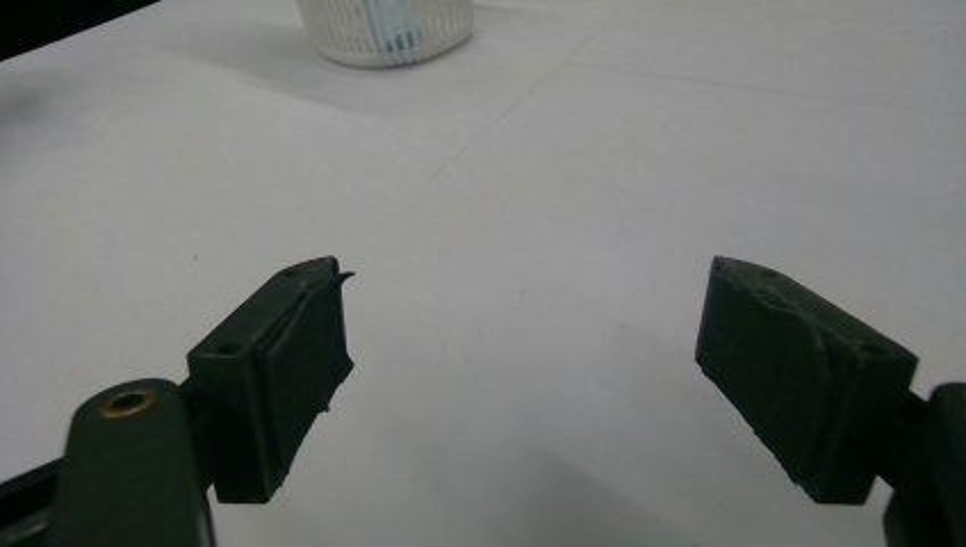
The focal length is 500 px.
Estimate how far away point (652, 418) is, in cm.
14.0
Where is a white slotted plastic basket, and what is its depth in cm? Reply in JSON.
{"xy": [370, 33], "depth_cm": 30.9}
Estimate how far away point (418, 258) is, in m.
0.198
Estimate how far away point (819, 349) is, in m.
0.071
